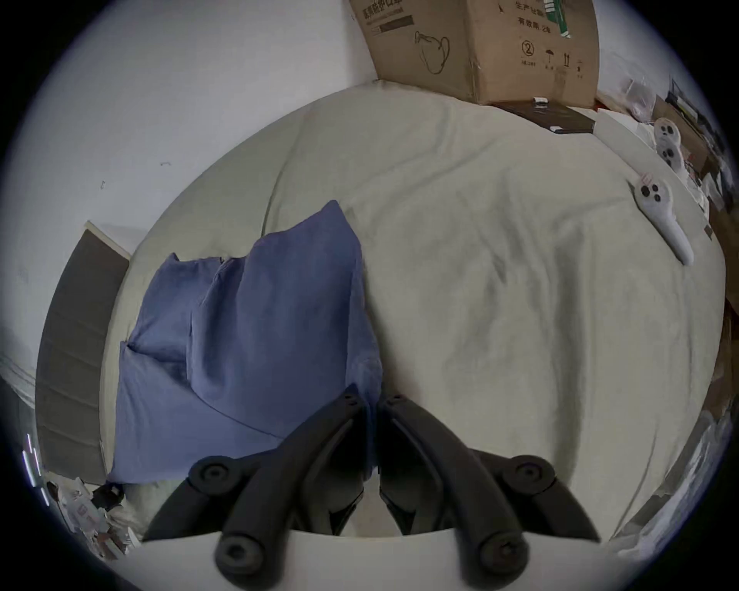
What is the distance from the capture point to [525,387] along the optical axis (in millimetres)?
101

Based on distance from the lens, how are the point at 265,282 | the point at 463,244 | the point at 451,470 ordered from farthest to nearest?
1. the point at 265,282
2. the point at 463,244
3. the point at 451,470

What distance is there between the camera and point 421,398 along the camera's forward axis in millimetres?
118

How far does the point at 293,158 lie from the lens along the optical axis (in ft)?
1.056

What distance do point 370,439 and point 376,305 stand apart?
89 mm

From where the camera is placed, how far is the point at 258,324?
17.3 centimetres

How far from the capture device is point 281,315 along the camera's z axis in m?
0.171

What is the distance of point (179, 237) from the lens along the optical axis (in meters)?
0.369

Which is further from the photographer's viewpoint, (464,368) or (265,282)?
(265,282)

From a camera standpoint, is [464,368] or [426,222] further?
[426,222]

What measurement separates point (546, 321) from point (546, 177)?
16.9 cm

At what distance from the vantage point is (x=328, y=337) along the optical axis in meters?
0.154

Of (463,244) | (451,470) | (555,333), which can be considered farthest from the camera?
(463,244)

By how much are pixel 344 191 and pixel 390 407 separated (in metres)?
0.219

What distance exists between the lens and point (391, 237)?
0.177 m

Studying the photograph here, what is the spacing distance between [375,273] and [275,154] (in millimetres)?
405

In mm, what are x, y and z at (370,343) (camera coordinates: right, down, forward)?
(1, 30, 139)

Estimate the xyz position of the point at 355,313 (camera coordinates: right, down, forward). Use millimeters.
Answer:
(-10, 12, 154)

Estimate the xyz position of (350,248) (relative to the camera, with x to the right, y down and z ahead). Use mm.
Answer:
(-16, -41, 183)

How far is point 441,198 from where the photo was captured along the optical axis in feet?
0.597

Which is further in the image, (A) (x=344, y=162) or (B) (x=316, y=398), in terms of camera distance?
(A) (x=344, y=162)

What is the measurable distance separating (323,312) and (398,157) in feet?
0.678
